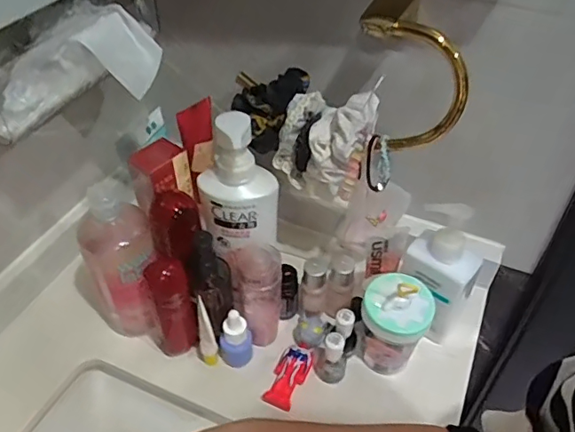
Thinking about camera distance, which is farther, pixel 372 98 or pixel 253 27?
pixel 253 27

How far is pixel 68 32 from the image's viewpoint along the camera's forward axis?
43.6 cm

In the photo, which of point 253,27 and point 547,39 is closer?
point 547,39

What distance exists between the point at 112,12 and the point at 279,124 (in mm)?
183

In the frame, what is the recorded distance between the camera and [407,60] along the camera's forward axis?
52.8cm

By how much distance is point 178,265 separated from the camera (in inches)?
19.26

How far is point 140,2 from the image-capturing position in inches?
20.15

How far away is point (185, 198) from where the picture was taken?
1.659 feet

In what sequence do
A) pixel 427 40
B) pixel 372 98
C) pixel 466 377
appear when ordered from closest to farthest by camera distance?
pixel 427 40
pixel 372 98
pixel 466 377

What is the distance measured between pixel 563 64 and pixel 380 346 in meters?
0.314

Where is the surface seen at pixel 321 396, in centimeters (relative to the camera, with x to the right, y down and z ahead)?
(3.6, 18.8, 53.8)

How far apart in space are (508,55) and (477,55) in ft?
0.089

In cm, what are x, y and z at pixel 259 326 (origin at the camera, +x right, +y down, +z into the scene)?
(-3.0, 11.8, 55.1)

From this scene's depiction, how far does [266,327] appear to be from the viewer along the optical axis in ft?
1.832

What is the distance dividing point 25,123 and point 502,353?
66.0 cm

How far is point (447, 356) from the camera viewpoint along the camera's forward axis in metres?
0.569

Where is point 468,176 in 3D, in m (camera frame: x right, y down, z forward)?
(0.234, -0.051, 0.667)

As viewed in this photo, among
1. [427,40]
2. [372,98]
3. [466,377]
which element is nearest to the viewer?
[427,40]

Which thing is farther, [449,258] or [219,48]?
[219,48]

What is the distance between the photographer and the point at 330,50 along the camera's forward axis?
55.2 cm

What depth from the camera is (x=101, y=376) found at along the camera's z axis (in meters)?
0.584

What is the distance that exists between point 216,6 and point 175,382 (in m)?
0.394

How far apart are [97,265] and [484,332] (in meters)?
0.526
